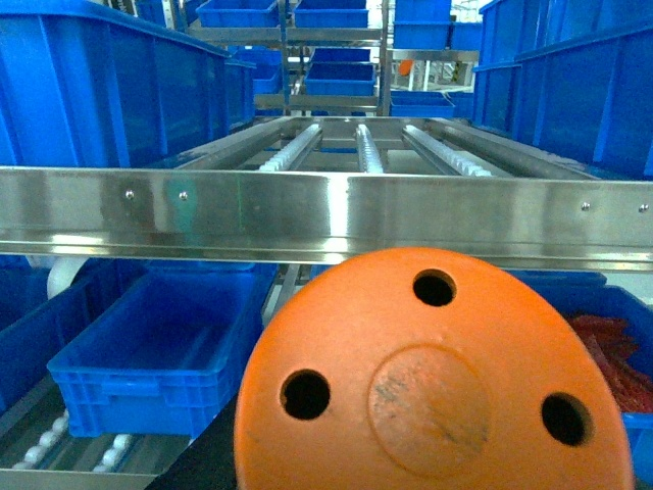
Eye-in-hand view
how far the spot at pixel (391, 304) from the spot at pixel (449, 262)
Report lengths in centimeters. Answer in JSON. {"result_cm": 1.6}
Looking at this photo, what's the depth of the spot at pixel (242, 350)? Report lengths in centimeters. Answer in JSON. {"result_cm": 87.8}
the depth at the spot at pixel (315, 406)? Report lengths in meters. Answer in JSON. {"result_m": 0.075}
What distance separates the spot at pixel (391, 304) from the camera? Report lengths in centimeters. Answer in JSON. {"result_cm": 7.8}
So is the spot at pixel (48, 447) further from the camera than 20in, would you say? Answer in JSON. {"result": true}
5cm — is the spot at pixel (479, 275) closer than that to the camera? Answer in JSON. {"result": false}
